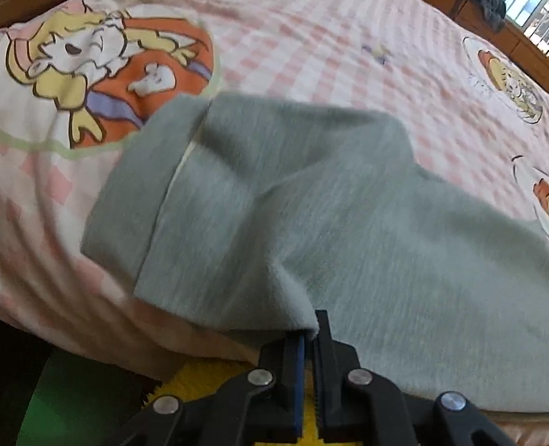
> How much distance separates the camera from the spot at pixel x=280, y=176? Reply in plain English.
In camera coordinates, the spot at pixel x=280, y=176 has a depth of 15.5 cm.
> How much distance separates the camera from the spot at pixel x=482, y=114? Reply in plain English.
In camera coordinates, the spot at pixel x=482, y=114 has a depth of 42.7 cm.
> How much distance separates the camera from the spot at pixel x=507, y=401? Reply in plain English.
In camera coordinates, the spot at pixel x=507, y=401 has a depth of 13.1 cm.
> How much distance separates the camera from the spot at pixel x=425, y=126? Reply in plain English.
In camera coordinates, the spot at pixel x=425, y=126 has a depth of 29.8 cm.
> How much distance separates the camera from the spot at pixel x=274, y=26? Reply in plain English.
In camera coordinates, the spot at pixel x=274, y=26 has a depth of 32.6 cm.
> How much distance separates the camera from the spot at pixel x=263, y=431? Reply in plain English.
In camera coordinates, the spot at pixel x=263, y=431 has a depth of 6.0 cm.
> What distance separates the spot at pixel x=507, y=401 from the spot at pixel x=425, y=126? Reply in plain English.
The spot at pixel x=507, y=401 and the spot at pixel x=425, y=126 are 28.7 cm apart.
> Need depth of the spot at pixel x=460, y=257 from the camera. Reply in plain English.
Measured from the camera, the spot at pixel x=460, y=257 is 18.0 cm away.
